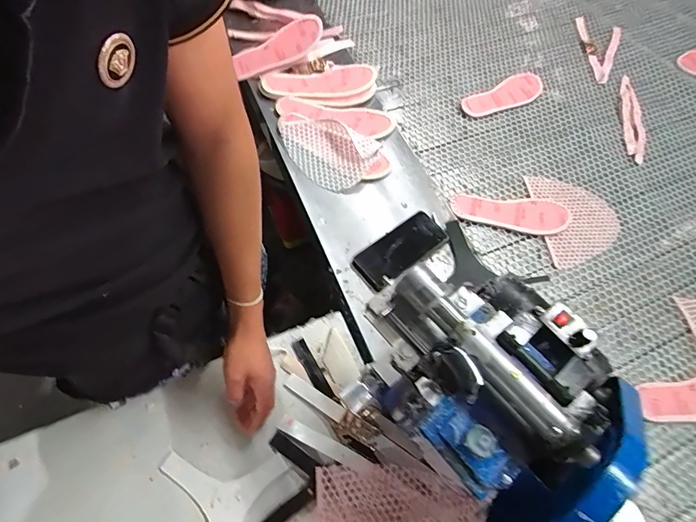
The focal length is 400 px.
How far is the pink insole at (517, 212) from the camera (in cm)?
77.4
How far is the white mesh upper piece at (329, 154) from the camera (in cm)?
77.0
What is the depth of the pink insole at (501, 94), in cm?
93.2
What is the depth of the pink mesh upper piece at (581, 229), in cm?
78.8
